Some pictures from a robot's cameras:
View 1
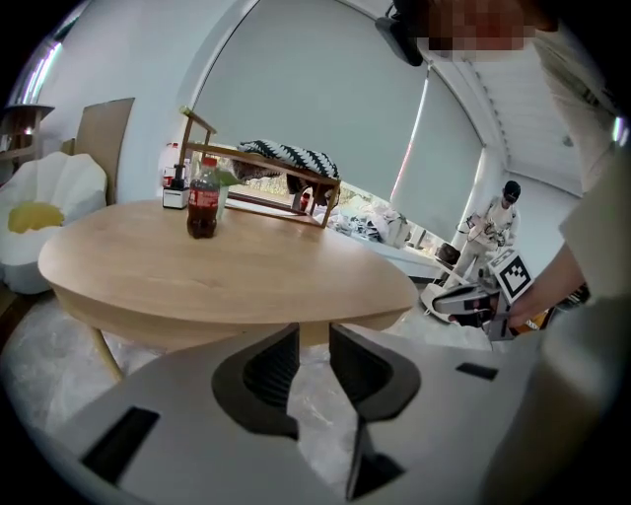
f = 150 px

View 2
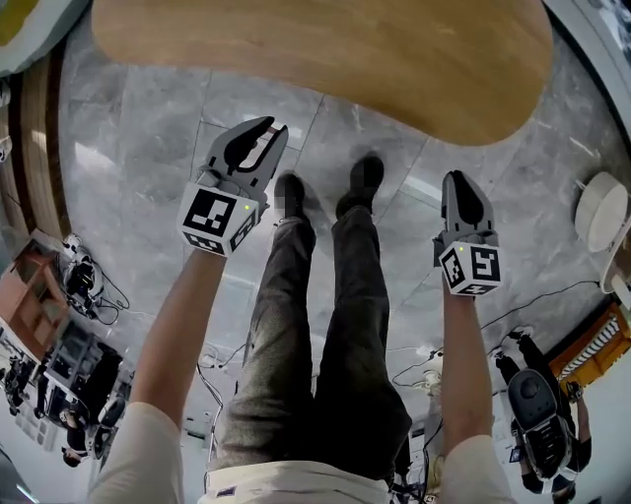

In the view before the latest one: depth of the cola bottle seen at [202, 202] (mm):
231
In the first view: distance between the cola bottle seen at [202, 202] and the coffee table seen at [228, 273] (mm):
147
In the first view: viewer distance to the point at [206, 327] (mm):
130
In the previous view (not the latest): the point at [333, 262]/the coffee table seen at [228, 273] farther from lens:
point at [333, 262]
